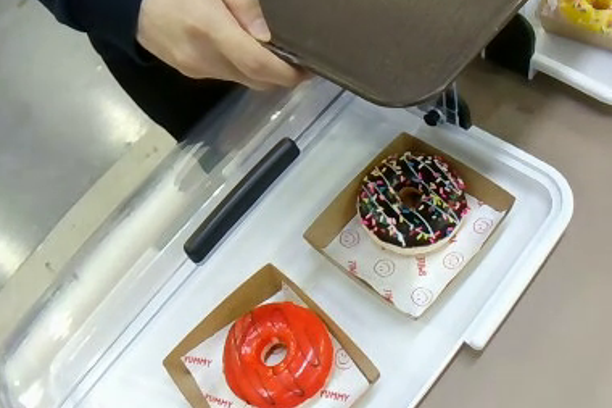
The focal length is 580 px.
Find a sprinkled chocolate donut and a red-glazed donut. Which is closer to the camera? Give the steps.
Sprinkled chocolate donut: at (411, 200), depth: about 49.7 cm
Red-glazed donut: at (268, 386), depth: about 45.0 cm
Depths: 45.0 < 49.7
Closer: red-glazed donut
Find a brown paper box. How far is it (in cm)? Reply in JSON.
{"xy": [268, 281], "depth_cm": 49.9}
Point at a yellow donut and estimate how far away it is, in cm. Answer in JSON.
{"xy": [596, 5], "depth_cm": 57.6}
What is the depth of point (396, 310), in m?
0.49
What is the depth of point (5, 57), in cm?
237.1
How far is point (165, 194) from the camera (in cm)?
37.0
